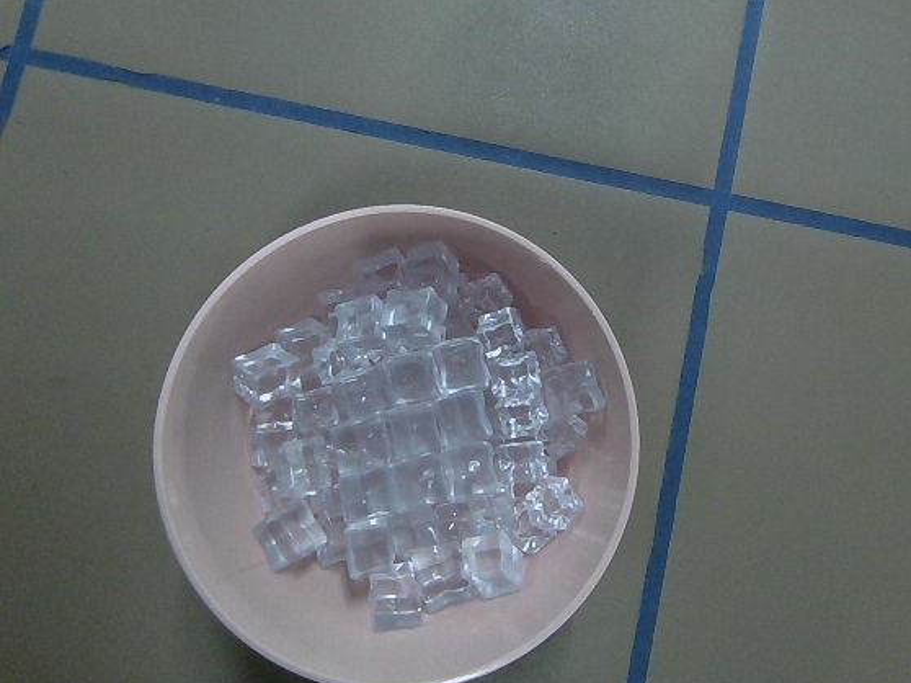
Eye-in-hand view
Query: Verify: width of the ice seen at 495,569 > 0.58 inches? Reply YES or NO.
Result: YES.
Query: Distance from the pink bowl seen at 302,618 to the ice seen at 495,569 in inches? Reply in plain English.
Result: As the crow flies, the ice seen at 495,569 to the pink bowl seen at 302,618 is 3.5 inches.
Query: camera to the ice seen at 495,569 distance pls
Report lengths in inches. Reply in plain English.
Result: Looking through the camera, the ice seen at 495,569 is about 14.1 inches away.
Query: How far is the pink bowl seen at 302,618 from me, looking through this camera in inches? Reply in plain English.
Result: The picture puts the pink bowl seen at 302,618 at a depth of 13.4 inches.
